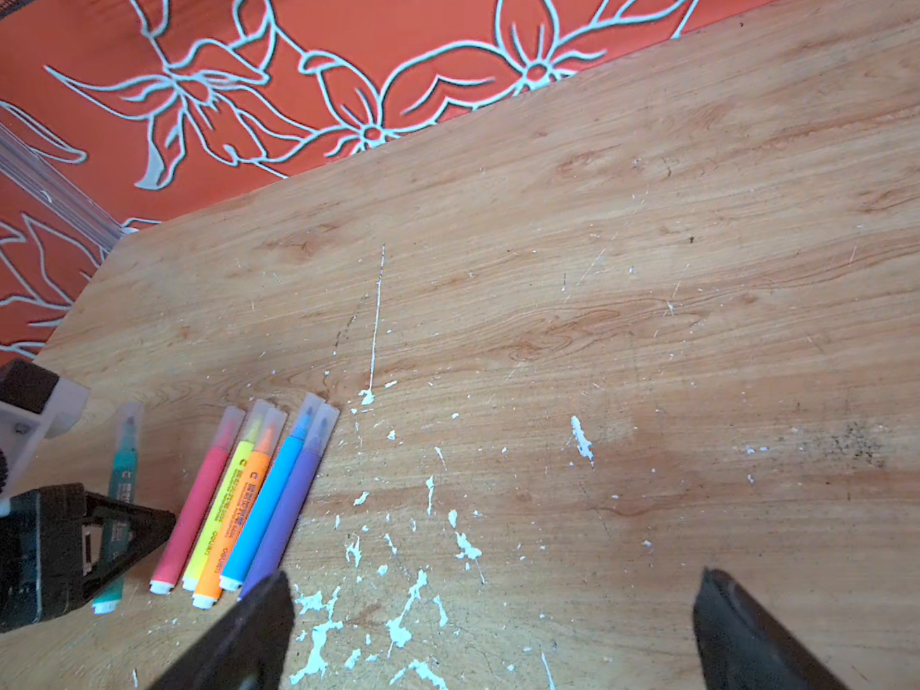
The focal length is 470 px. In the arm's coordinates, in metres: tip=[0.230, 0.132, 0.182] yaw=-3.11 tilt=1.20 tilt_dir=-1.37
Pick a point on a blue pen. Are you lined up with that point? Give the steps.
Blue pen: at (245, 548)
Where the gripper would land if lowered straight down: (638, 681)
Offset right in the image ≈ -0.244 m
Offset up in the image ≈ 0.078 m
Image right, in the arm's axes = (cos(yaw), sin(yaw)) = (cos(-3.11), sin(-3.11)) = (-1.000, -0.032)
Image up, in the arm's axes = (-sin(yaw), cos(yaw)) = (0.032, -1.000)
Move = offset right × image right + offset up × image up = -0.244 × (-1.000, -0.032) + 0.078 × (0.032, -1.000) = (0.246, -0.070) m
New position = tip + move = (0.230, 0.132) + (0.246, -0.070) = (0.476, 0.062) m
Length of the move = √(0.246² + (-0.070)²) = 0.256 m
Lined up (within 0.02 m)? 0.256 ≥ 0.02, so no
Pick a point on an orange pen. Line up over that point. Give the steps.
Orange pen: at (254, 473)
Where the gripper would land if lowered straight down: (638, 681)
Offset right in the image ≈ -0.256 m
Offset up in the image ≈ 0.130 m
Image right, in the arm's axes = (cos(yaw), sin(yaw)) = (cos(-3.11), sin(-3.11)) = (-1.000, -0.032)
Image up, in the arm's axes = (-sin(yaw), cos(yaw)) = (0.032, -1.000)
Move = offset right × image right + offset up × image up = -0.256 × (-1.000, -0.032) + 0.130 × (0.032, -1.000) = (0.260, -0.122) m
New position = tip + move = (0.230, 0.132) + (0.260, -0.122) = (0.490, 0.010) m
Length of the move = √(0.260² + (-0.122)²) = 0.287 m
Lined up before the move (within 0.02 m)? 0.287 ≥ 0.02, so no
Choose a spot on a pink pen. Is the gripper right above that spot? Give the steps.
Pink pen: at (174, 558)
Where the gripper would land if lowered straight down: (638, 681)
Offset right in the image ≈ -0.314 m
Offset up in the image ≈ 0.082 m
Image right, in the arm's axes = (cos(yaw), sin(yaw)) = (cos(-3.11), sin(-3.11)) = (-1.000, -0.032)
Image up, in the arm's axes = (-sin(yaw), cos(yaw)) = (0.032, -1.000)
Move = offset right × image right + offset up × image up = -0.314 × (-1.000, -0.032) + 0.082 × (0.032, -1.000) = (0.317, -0.072) m
New position = tip + move = (0.230, 0.132) + (0.317, -0.072) = (0.547, 0.060) m
Length of the move = √(0.317² + (-0.072)²) = 0.325 m
Lined up (within 0.02 m)? 0.325 ≥ 0.02, so no
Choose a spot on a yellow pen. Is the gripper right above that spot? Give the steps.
Yellow pen: at (264, 408)
Where the gripper would land if lowered straight down: (638, 681)
Offset right in the image ≈ -0.267 m
Offset up in the image ≈ 0.187 m
Image right, in the arm's axes = (cos(yaw), sin(yaw)) = (cos(-3.11), sin(-3.11)) = (-1.000, -0.032)
Image up, in the arm's axes = (-sin(yaw), cos(yaw)) = (0.032, -1.000)
Move = offset right × image right + offset up × image up = -0.267 × (-1.000, -0.032) + 0.187 × (0.032, -1.000) = (0.273, -0.178) m
New position = tip + move = (0.230, 0.132) + (0.273, -0.178) = (0.503, -0.046) m
Length of the move = √(0.273² + (-0.178)²) = 0.326 m
Lined up (within 0.02 m)? 0.326 ≥ 0.02, so no
